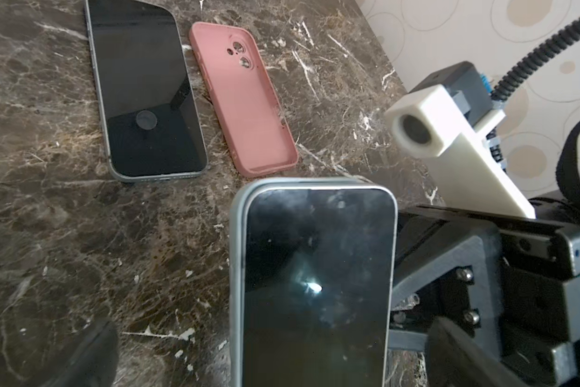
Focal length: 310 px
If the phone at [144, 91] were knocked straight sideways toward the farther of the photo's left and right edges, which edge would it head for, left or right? right
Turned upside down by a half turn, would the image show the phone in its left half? no
